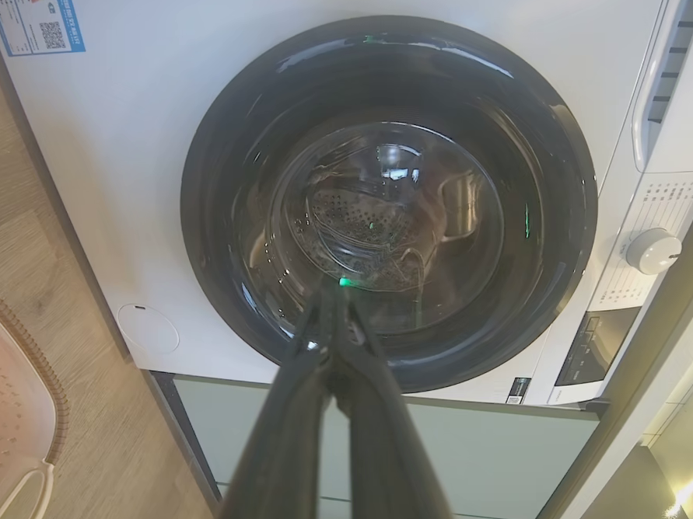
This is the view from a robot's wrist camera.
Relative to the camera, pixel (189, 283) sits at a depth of 56.3 centimetres.
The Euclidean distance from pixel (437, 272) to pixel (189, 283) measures 35.9 centimetres.
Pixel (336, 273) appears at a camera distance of 53.4 centimetres.
